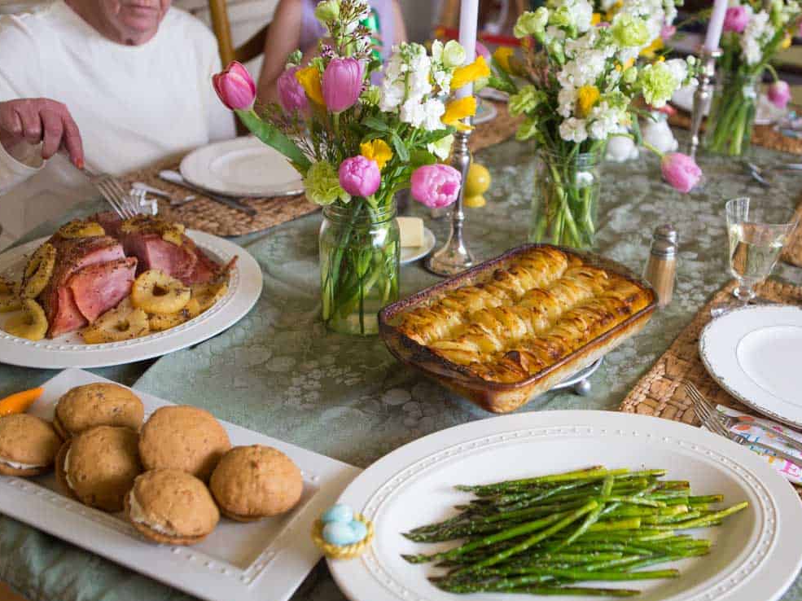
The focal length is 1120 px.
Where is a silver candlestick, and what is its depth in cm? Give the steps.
Position in the image: (455, 243)
Endpoints: (447, 275), (468, 119)
Size in pixels = sqrt((468 - 447)^2 + (275 - 119)^2) = 157 px
Physical size ≈ 20.7 cm
Depth = focal length * physical size / size in pixels = 1120 * 20.7 / 157 = 147.7 cm
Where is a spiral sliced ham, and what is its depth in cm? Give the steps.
Position in the image: (113, 269)
Endpoints: (38, 297), (193, 243)
Size in pixels = sqrt((193 - 38)^2 + (297 - 243)^2) = 164 px
Physical size ≈ 18.4 cm
Depth = focal length * physical size / size in pixels = 1120 * 18.4 / 164 = 125.7 cm
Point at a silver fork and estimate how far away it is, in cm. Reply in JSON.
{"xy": [738, 439], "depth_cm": 114.7}
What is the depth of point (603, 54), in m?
1.33
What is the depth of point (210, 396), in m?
1.19
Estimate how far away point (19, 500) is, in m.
0.99
